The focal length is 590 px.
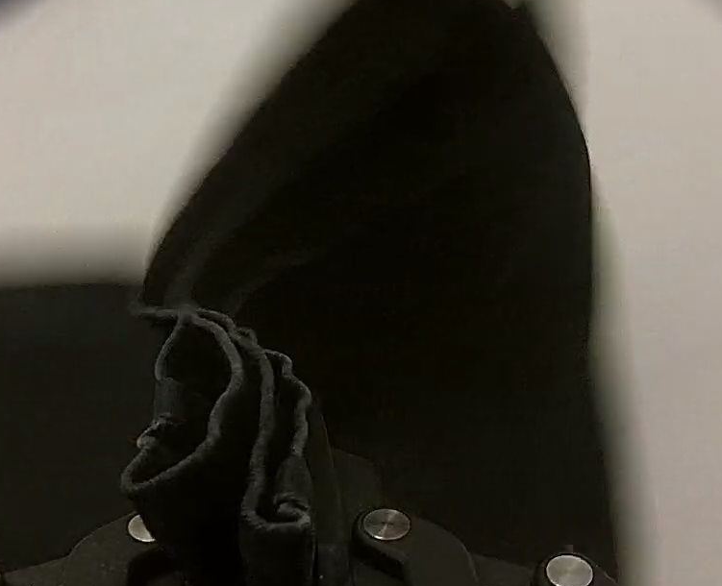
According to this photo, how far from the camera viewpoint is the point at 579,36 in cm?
42.2

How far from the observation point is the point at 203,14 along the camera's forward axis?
0.58 metres

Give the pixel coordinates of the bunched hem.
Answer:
(229,417)

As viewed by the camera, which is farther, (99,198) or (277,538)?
(99,198)

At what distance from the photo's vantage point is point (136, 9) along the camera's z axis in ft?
2.12

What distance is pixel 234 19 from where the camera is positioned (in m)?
0.56

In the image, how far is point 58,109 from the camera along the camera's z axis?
492mm

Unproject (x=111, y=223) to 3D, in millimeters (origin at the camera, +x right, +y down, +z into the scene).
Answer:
(-161, -45, 360)

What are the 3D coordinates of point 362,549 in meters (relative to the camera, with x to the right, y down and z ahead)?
(0.001, 0.035, 0.077)

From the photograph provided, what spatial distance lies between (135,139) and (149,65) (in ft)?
0.45

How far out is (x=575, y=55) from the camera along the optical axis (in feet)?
1.32

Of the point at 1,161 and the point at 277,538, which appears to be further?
the point at 1,161

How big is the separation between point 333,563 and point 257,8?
0.60 m

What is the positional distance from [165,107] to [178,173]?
0.10 m

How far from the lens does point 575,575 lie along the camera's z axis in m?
0.07

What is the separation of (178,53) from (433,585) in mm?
557

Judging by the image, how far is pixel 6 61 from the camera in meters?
0.63
